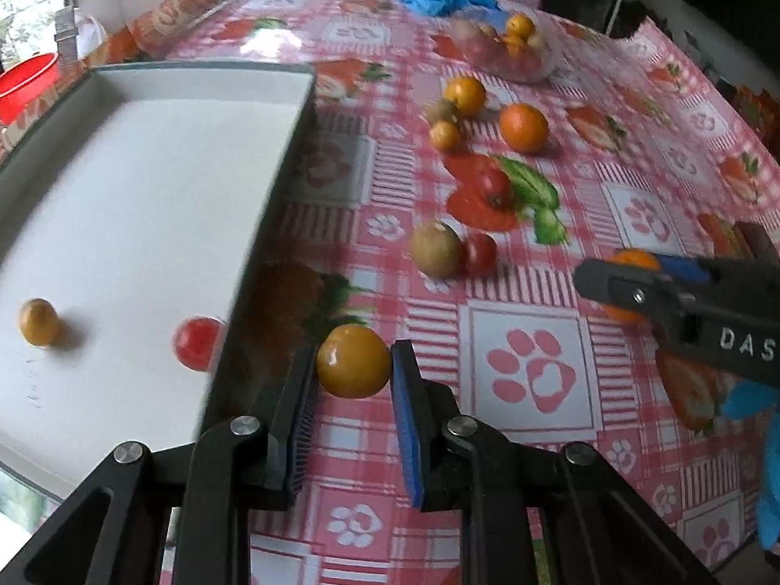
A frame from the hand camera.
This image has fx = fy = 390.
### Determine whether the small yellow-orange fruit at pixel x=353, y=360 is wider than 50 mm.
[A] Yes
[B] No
B

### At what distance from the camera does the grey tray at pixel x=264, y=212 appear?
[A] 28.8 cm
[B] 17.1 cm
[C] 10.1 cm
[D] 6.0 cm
B

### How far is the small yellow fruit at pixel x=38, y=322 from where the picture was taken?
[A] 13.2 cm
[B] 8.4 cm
A

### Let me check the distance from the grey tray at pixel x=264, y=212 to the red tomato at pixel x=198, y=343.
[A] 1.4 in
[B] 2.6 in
B

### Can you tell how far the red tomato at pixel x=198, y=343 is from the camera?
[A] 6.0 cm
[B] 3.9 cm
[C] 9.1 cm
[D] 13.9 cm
D

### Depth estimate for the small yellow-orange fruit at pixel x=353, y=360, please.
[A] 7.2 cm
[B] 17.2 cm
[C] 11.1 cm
C

